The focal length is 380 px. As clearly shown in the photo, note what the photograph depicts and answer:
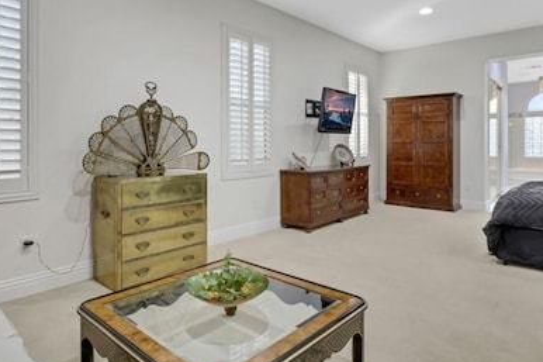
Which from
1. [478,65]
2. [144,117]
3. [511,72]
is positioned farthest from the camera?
[511,72]

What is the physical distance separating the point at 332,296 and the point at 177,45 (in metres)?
2.89

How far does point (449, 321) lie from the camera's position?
256cm

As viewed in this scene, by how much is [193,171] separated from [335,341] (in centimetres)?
253

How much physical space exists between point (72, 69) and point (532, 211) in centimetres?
412

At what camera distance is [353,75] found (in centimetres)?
645

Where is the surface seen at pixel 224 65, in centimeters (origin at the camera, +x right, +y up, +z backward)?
(-54, 132, -414)

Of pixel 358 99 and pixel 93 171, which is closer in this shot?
pixel 93 171

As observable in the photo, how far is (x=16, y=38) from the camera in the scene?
2588mm

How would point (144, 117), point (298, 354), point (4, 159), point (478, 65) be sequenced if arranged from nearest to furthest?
point (298, 354)
point (4, 159)
point (144, 117)
point (478, 65)

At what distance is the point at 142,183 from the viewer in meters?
2.89

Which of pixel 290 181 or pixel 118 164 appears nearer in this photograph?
pixel 118 164

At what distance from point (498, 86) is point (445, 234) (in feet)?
13.6

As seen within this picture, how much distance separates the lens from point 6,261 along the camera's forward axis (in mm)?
2733

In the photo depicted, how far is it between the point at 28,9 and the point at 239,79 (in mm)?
2239

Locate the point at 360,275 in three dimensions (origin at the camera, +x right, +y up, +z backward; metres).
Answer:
(0.76, -0.78, -3.36)

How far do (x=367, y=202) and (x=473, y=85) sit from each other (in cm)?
269

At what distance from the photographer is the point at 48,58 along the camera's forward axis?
2777 millimetres

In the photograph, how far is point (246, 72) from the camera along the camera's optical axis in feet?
14.5

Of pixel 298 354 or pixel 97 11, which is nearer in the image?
pixel 298 354

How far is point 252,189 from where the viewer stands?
185 inches

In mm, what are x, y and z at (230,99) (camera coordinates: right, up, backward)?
(-482, 955, -4252)

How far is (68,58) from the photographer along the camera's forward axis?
2887 mm
